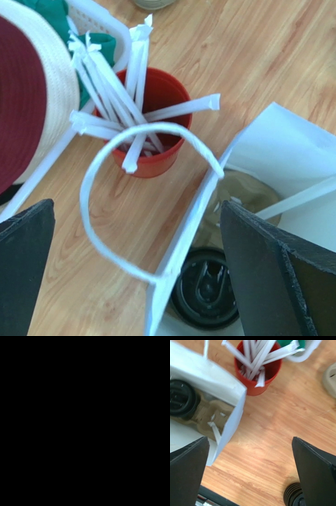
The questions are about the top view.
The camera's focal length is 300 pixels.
**Question:** Work out which of the spot at pixel (180, 117) and the spot at pixel (38, 246) is closer to the camera.
**Answer:** I'd say the spot at pixel (38, 246).

**Question:** How far does the spot at pixel (130, 243) sit from the spot at pixel (205, 24)?
**Answer:** Approximately 0.378m.

**Question:** If I'm looking through this camera, how far away is the spot at pixel (107, 181)?
**Answer:** Approximately 0.461m.

**Question:** is the spot at pixel (288, 265) nearer to camera compared to the spot at pixel (130, 243)
**Answer:** Yes

**Question:** In this picture, how far from the camera is the spot at pixel (205, 24)?
**Answer:** 0.514m from the camera.

**Question:** How far from the camera would you say the spot at pixel (133, 122) is?
**Answer:** Roughly 0.368m from the viewpoint.

**Question:** how far between the spot at pixel (38, 246) and the spot at pixel (180, 117)
**Answer:** Roughly 0.263m.

